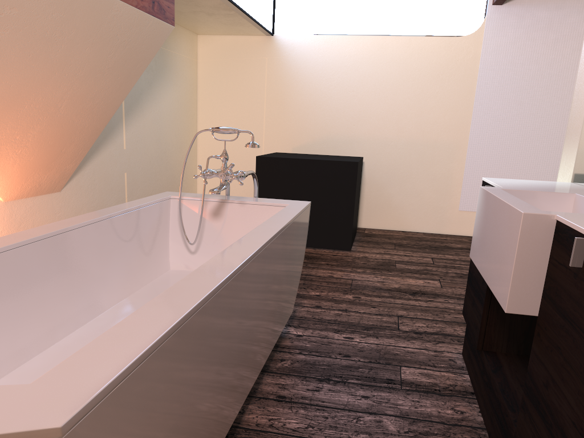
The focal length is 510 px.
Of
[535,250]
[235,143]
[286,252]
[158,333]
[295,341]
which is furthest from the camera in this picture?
[235,143]

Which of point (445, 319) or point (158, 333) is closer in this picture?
point (158, 333)

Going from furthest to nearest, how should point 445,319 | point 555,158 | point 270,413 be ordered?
point 555,158
point 445,319
point 270,413

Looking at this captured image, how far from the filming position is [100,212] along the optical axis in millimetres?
2061

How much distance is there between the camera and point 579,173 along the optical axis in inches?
82.0

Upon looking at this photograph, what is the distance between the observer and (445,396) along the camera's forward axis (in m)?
2.04

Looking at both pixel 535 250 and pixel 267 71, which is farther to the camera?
pixel 267 71

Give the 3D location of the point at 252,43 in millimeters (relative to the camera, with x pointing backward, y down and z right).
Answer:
(-5223, -2027, -404)

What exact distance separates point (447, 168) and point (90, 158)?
3.38 m

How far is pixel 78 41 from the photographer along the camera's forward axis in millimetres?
2293

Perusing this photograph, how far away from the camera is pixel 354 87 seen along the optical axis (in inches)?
202

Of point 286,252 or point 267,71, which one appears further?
point 267,71

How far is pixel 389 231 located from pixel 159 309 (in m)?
4.43

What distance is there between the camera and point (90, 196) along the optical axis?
3.62 meters

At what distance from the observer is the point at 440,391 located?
208cm

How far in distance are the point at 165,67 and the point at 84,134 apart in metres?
1.92

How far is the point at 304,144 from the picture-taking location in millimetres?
5327

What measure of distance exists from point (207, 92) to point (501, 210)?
4.47 metres

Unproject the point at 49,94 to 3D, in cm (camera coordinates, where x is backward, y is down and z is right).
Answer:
(-240, -69, -115)

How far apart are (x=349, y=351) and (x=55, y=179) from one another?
2.06 meters

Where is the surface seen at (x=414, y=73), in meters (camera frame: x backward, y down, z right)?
(-4.99, -1.63, 1.21)

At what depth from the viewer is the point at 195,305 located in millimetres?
1068

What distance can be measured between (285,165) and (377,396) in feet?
8.58
